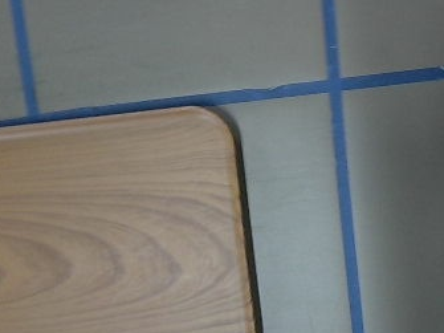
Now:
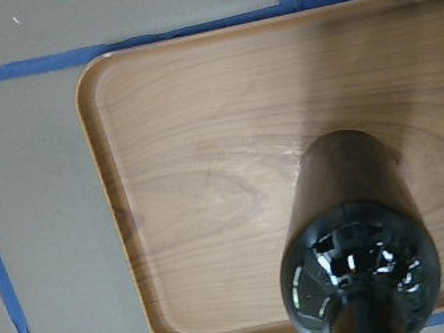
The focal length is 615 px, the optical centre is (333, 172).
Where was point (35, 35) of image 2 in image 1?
out of view
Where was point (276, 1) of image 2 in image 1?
[25, 114]
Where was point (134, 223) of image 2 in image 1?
out of view
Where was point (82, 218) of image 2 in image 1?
out of view
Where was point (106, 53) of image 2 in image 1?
out of view
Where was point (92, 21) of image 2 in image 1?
out of view
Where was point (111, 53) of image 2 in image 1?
out of view
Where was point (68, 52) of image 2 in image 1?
out of view
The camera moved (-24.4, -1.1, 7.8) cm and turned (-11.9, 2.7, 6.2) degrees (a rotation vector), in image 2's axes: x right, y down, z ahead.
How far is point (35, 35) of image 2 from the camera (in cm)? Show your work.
In image 1: out of view, so can't triangulate
Depth by eye: about 38.8 cm
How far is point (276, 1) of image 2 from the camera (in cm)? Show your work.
In image 1: (25, 114)
Lens distortion: small
Without the rotation = (25, 114) rotated by (11.9, -2.7, -6.2) degrees = (-37, 16)
Disparity in x = -37 - 276 = -313 px
Pixels from centre = -37 - 333 = -370 px
Depth = (focal length * move right - pixels from centre * move ahead) / disparity = (615 * (-24.4) - (-370) * 7.8) / (-313) = (-15006 - (-2886)) / (-313) = -12120 / (-313) = 38.7 cm
